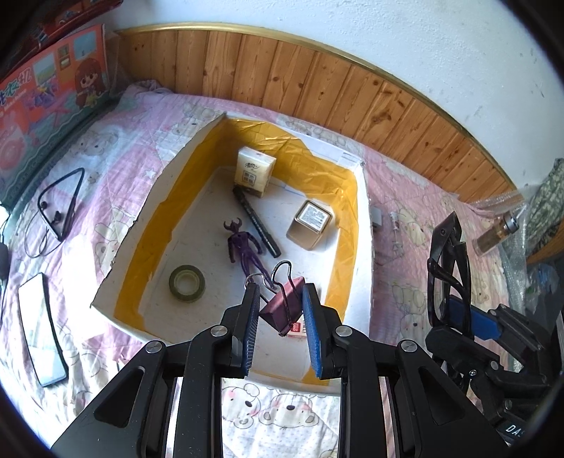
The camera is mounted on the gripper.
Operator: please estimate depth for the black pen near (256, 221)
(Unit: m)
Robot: 0.322
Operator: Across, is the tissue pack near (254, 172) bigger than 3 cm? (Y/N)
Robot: Y
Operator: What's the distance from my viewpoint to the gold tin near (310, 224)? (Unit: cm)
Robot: 29.8
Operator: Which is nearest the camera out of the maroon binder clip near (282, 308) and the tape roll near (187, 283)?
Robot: maroon binder clip
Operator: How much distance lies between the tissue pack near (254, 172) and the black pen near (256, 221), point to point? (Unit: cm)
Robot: 7.5
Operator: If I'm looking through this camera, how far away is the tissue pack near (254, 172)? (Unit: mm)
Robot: 319
